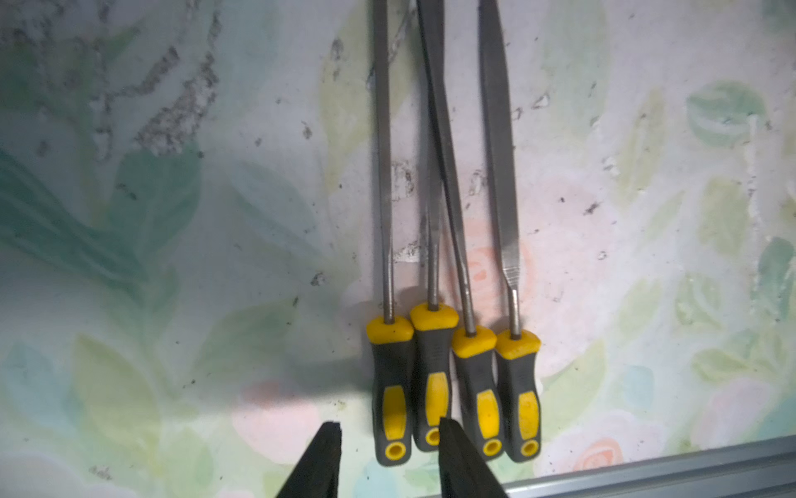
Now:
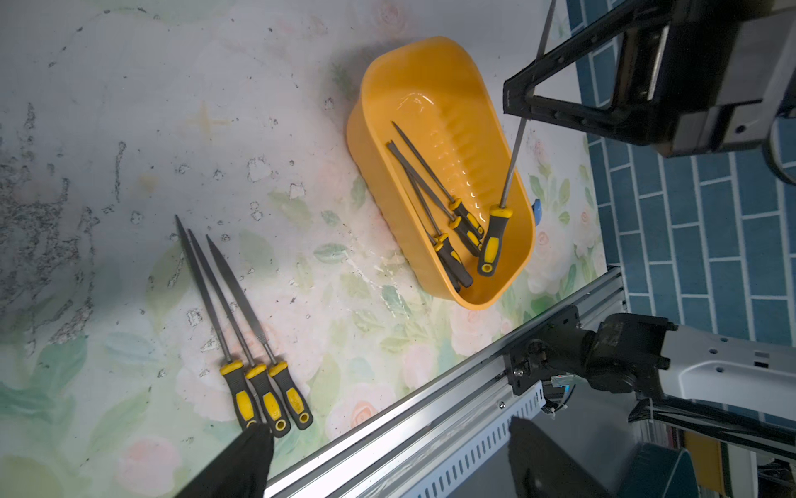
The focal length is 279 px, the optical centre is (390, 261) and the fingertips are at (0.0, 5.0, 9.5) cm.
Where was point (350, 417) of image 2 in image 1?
[579, 455]
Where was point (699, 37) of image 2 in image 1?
out of view
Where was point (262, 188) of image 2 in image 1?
out of view
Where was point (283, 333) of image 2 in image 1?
[543, 276]
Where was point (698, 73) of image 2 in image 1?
out of view
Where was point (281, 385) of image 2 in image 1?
[512, 379]
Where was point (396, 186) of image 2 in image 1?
out of view
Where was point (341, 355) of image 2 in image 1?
[620, 353]
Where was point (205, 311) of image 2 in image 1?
[422, 172]
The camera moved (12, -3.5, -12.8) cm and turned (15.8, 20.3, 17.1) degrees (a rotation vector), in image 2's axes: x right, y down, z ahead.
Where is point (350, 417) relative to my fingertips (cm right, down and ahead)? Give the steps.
Same point in image 1: (579, 455)
Lens distortion: small
Corrected for the turn = (579, 455) rotated by (-15.8, -20.3, -17.1) degrees = (539, 480)
Parallax in x = 539 − 350 = 189 px
Pixels from centre = 539 − 390 = 149 px
Depth = (focal length × move right − pixels from centre × move ahead) / parallax = (279 × 12 − 149 × (-12.8)) / 189 = (3348 − (-1907.2)) / 189 = 5255.2 / 189 = 27.8 cm
Right of the camera ≈ -4.0 cm
Down from the camera ≈ 14.5 cm
From the fingertips = (right, down, depth) − fingertips = (-4.0, 14.5, 27.8) − (0.0, 5.0, 9.5) = (-4.0, 9.5, 18.3) cm
Would the fingertips close on that exact spot? no
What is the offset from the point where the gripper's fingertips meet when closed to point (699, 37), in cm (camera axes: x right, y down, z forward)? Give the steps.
Same point in image 1: out of view, so can't triangulate
Depth by eye ≈ 11.3 cm
Right of the camera ≈ 12.5 cm
Down from the camera ≈ -8.5 cm
From the fingertips = (right, down, depth) − fingertips = (12.5, -8.5, 11.3) − (0.0, 5.0, 9.5) = (12.5, -13.5, 1.8) cm
Would the fingertips close on that exact spot? no
